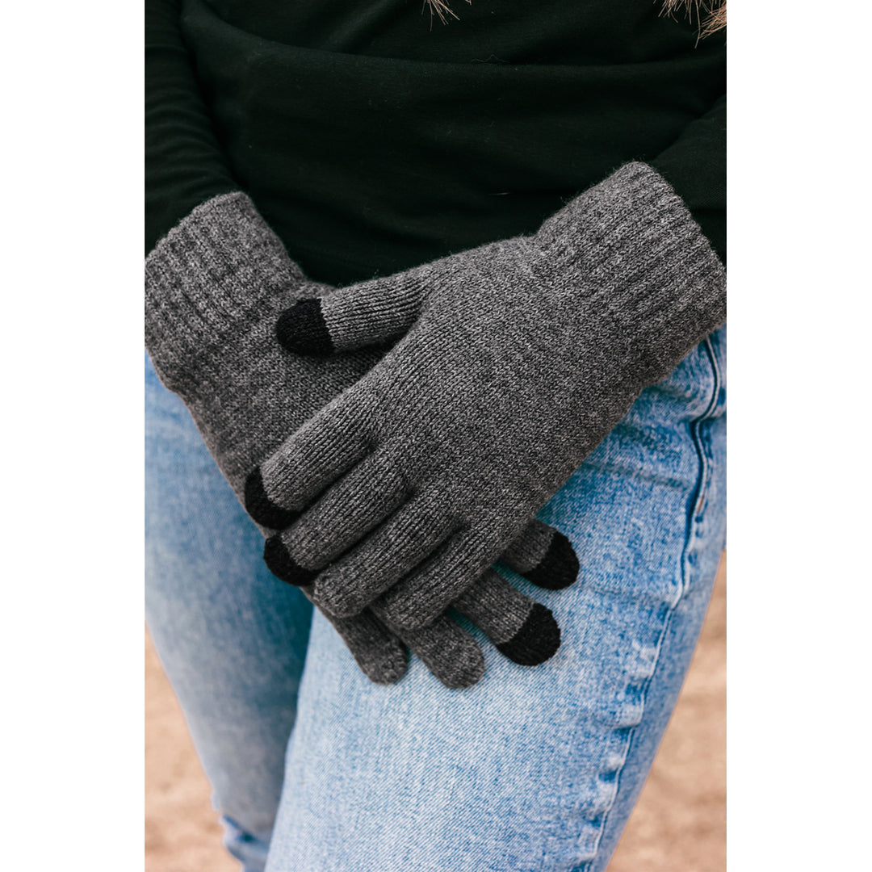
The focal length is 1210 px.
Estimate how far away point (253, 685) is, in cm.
66.8
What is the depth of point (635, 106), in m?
0.527
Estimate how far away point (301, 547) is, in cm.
49.4
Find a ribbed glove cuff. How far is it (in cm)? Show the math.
Pixel: (640, 264)
Edge pixels: (588, 191), (694, 342)
Span in the image = sqrt((694 - 588)^2 + (342 - 191)^2) = 184 px
Physical span: about 7.5 cm
Depth = focal length * physical span / span in the image = 1210 * 7.5 / 184 = 49.3 cm
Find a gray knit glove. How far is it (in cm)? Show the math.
Pixel: (278, 395)
Edge pixels: (163, 241), (530, 664)
Span in the image = sqrt((530 - 163)^2 + (664 - 241)^2) = 560 px
Physical span: about 23.7 cm
Depth = focal length * physical span / span in the image = 1210 * 23.7 / 560 = 51.2 cm
